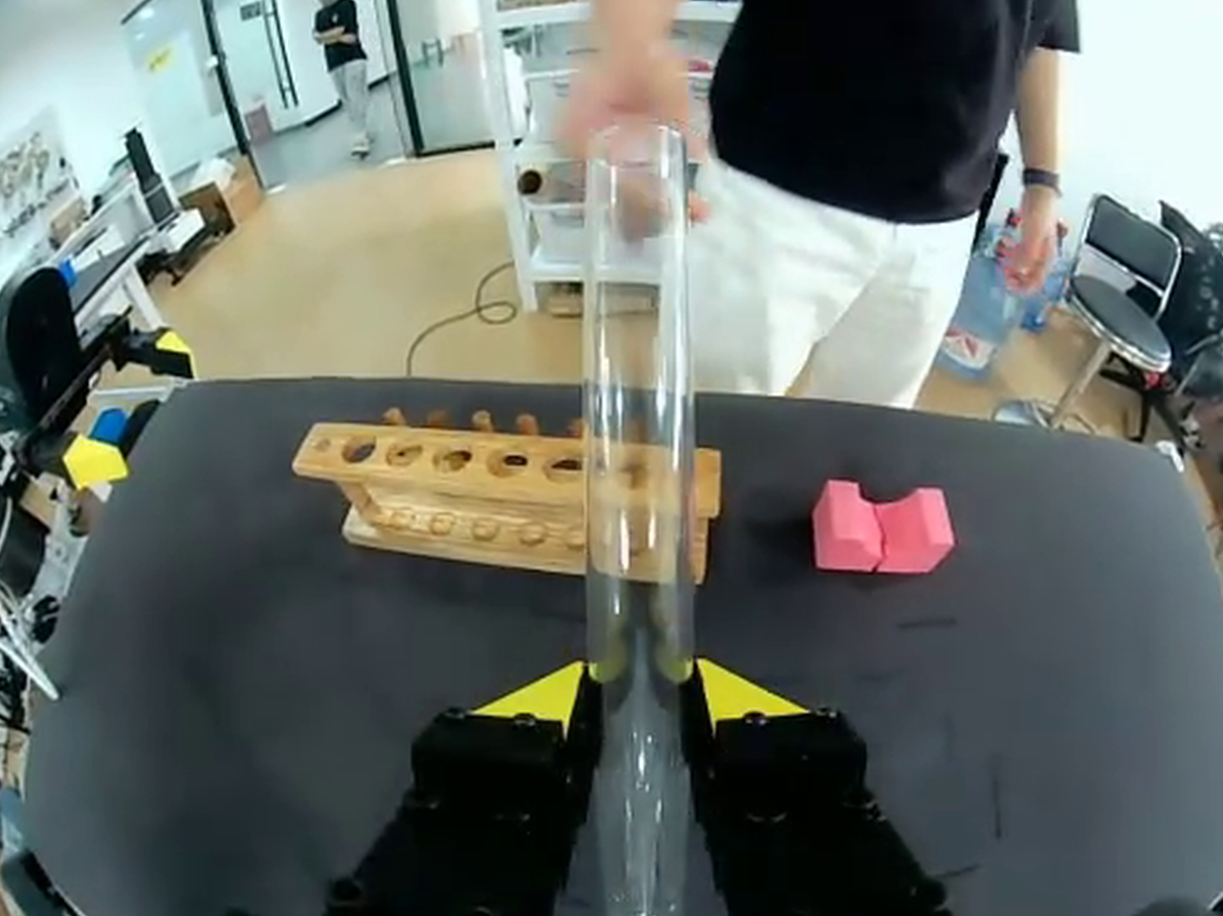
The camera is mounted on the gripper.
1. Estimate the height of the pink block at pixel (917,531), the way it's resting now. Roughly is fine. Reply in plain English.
The pink block at pixel (917,531) stands 41 mm high.
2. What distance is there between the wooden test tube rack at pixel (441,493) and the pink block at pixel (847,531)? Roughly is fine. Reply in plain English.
The 3D distance between the wooden test tube rack at pixel (441,493) and the pink block at pixel (847,531) comes to 247 mm.
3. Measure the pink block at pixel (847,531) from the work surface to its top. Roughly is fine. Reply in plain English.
The pink block at pixel (847,531) stands 39 mm high.
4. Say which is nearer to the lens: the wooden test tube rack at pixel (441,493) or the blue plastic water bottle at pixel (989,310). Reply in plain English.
Weighing the wooden test tube rack at pixel (441,493) against the blue plastic water bottle at pixel (989,310) for camera distance, the nearer is the wooden test tube rack.
